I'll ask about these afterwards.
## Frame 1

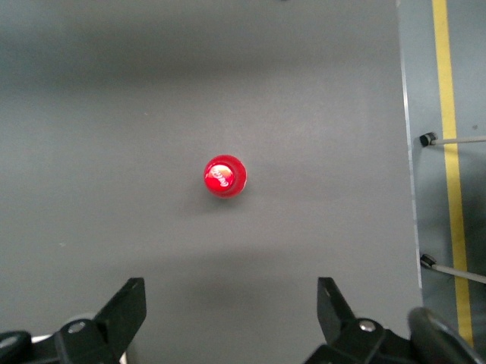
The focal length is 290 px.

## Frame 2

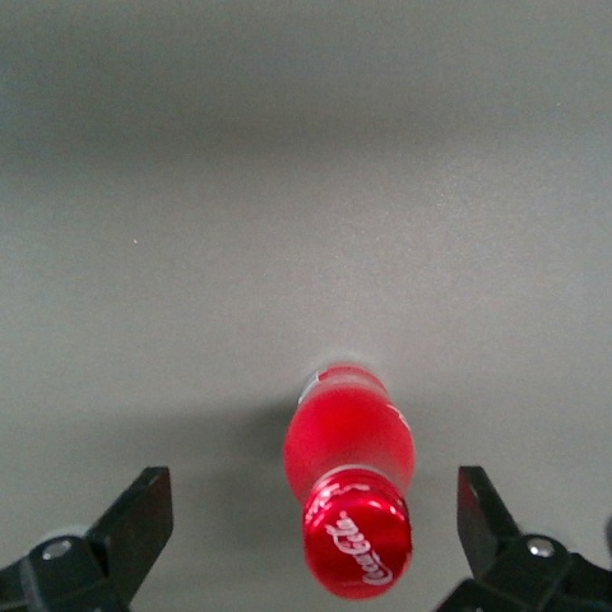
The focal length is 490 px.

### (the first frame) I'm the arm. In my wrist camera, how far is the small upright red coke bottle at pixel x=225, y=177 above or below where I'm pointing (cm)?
Up: 3.9 cm.

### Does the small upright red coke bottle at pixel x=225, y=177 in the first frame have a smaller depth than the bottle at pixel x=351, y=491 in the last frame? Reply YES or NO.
NO.

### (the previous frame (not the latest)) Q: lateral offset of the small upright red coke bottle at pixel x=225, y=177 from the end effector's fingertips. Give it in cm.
Left: 1.2 cm.

